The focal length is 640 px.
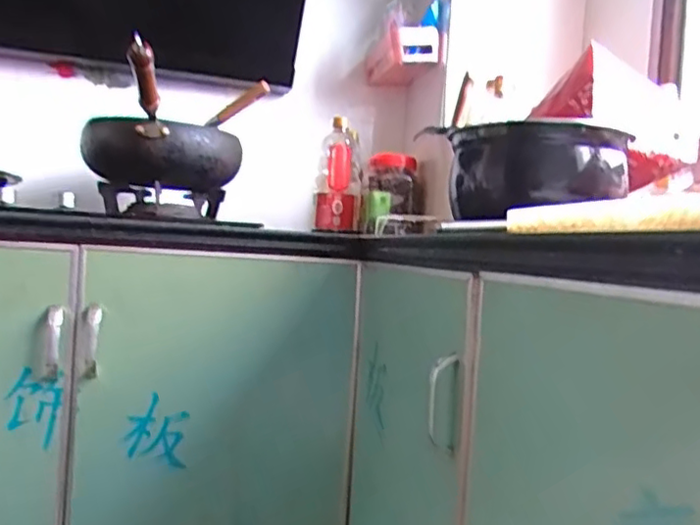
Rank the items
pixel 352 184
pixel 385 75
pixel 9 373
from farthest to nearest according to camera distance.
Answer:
pixel 385 75, pixel 352 184, pixel 9 373

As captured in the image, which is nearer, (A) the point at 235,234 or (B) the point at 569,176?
(B) the point at 569,176

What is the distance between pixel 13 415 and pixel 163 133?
1.662 feet

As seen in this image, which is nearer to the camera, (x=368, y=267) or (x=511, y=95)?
(x=368, y=267)

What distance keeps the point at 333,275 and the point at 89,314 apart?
36.4 centimetres

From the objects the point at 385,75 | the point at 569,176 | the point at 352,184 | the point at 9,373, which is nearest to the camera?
the point at 569,176

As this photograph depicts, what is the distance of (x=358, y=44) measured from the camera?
1.706m

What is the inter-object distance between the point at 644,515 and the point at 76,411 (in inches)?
31.94

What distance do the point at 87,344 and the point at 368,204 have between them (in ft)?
1.984

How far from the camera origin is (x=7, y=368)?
88.6 centimetres

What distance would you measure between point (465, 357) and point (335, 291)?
0.383m

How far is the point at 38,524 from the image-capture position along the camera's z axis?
0.928 metres

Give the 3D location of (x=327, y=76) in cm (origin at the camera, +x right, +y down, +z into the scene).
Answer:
(-5.8, -48.5, 166.5)

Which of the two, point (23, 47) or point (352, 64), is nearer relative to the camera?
point (23, 47)

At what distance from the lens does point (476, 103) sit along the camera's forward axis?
49.02 inches

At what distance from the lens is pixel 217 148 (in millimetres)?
1183

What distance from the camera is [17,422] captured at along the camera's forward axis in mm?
904

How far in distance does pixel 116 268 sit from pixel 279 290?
0.820ft

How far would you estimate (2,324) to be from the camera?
33.88 inches

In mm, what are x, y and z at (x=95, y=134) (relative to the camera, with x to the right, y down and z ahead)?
(-432, -217, 1083)

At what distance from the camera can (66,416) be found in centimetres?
93.8

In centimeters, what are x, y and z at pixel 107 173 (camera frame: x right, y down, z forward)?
(-45.6, -16.7, 119.9)

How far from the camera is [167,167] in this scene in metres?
1.198
